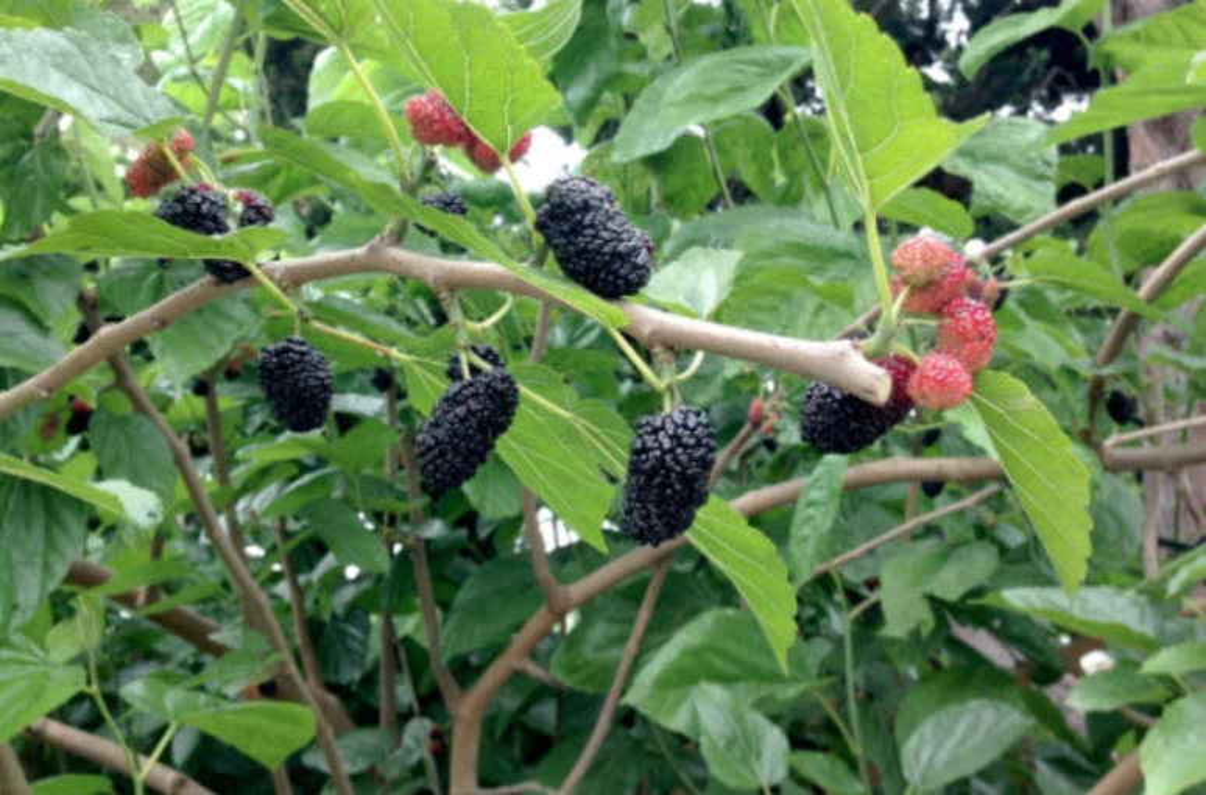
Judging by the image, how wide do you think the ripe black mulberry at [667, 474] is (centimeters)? 1.3 cm.
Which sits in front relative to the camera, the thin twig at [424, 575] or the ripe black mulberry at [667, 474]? The ripe black mulberry.
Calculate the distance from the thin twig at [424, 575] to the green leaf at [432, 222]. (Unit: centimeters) 26.4 cm.
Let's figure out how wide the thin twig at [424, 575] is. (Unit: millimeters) 5 mm.
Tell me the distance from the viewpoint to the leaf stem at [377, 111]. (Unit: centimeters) 35.2 cm.
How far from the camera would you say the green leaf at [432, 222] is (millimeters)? 337 mm.
